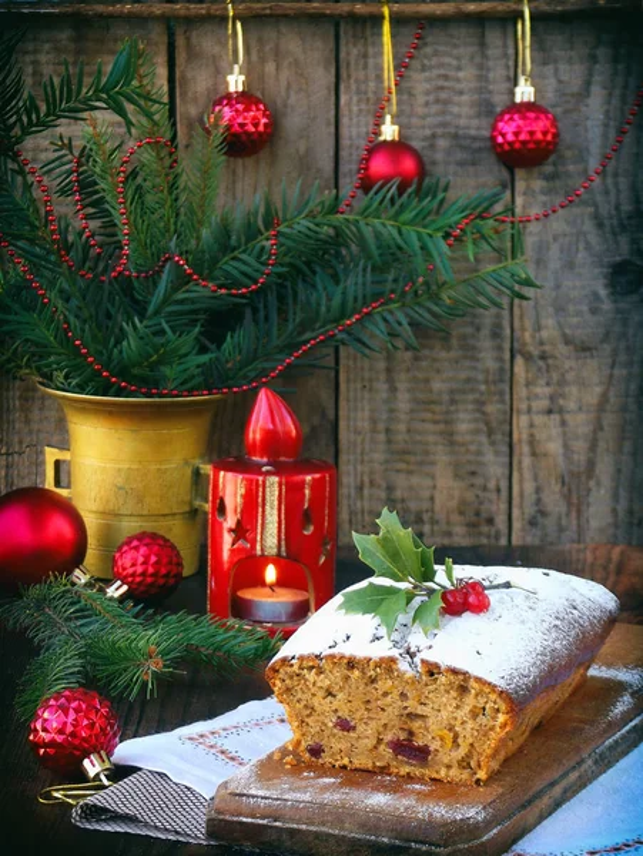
The true width of the yellow ceramic vase @ (134, 471) is 0.11 m.
The fruitcake loaf @ (441, 675) is approximately 0.09 m in width.
The red candle lantern @ (271, 525) is approximately 0.07 m in width.
The true length of the red candle lantern @ (271, 525), not its pixel size, is 0.13 m.
A straight line from the fruitcake loaf @ (441, 675) to the red candle lantern @ (271, 525) would be 0.24 m long.
Seen from the camera, the fruitcake loaf @ (441, 675) lies at a depth of 0.91 m.
